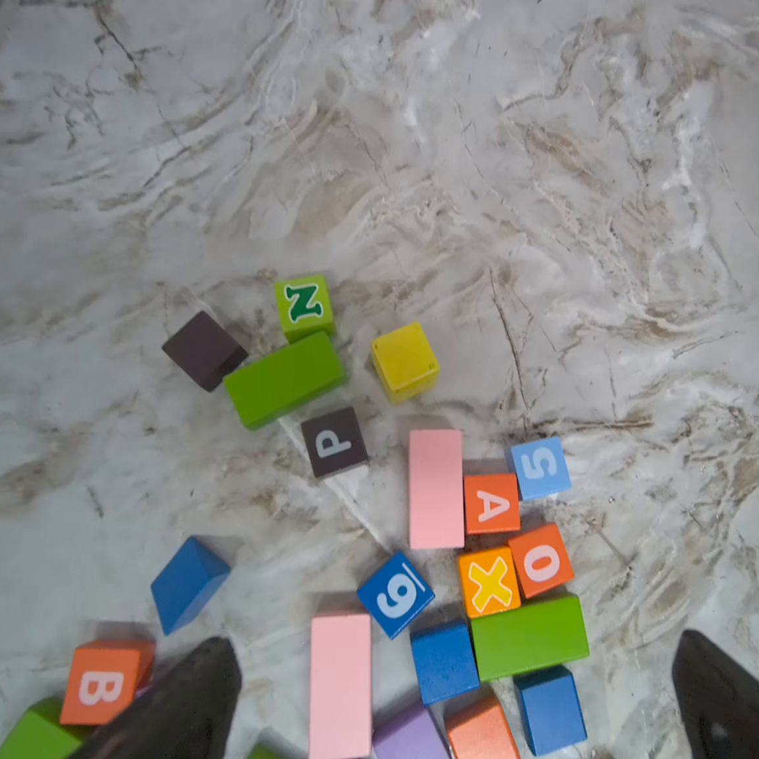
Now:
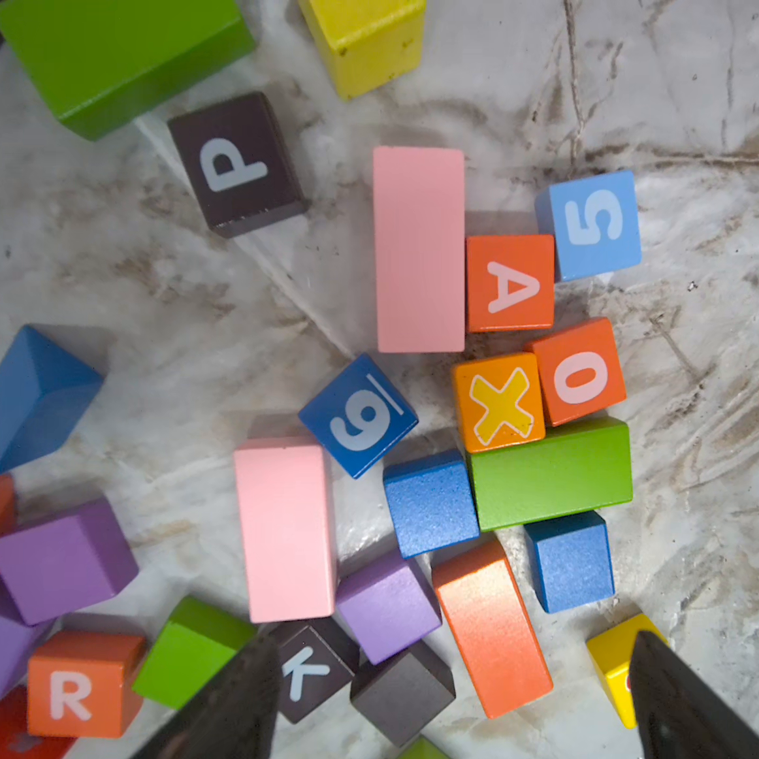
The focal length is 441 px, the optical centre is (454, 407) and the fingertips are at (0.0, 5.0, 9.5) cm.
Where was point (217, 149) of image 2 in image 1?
[325, 435]
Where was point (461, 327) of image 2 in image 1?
[462, 531]
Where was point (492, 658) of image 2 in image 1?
out of view
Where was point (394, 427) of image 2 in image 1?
[418, 600]
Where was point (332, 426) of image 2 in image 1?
[378, 599]
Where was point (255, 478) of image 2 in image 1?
[323, 640]
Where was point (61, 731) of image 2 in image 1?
out of view
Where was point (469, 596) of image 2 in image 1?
[474, 741]
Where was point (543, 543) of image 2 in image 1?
[526, 694]
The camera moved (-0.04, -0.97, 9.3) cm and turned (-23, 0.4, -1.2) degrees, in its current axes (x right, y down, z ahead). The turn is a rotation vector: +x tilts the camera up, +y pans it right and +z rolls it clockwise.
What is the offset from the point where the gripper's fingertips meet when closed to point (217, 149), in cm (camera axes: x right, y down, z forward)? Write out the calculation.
Match in image 1: (325, 435)
Lens distortion: small, but non-square pixels can throw off triangulation
Estimated depth ≈ 13.0 cm
Right of the camera ≈ -7.0 cm
Down from the camera ≈ -7.2 cm
From the fingertips = (right, down, depth) - fingertips = (-7.0, -7.2, 13.0) - (0.0, 5.0, 9.5) = (-7.0, -12.2, 3.5) cm
Between the fingers? no
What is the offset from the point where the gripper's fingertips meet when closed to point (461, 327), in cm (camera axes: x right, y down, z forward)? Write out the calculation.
Match in image 1: (462, 531)
Lens distortion: small, but non-square pixels can throw off triangulation
Estimated depth ≈ 14.8 cm
Right of the camera ≈ 0.2 cm
Down from the camera ≈ -2.5 cm
From the fingertips = (right, down, depth) - fingertips = (0.2, -2.5, 14.8) - (0.0, 5.0, 9.5) = (0.2, -7.5, 5.3) cm
Between the fingers? no
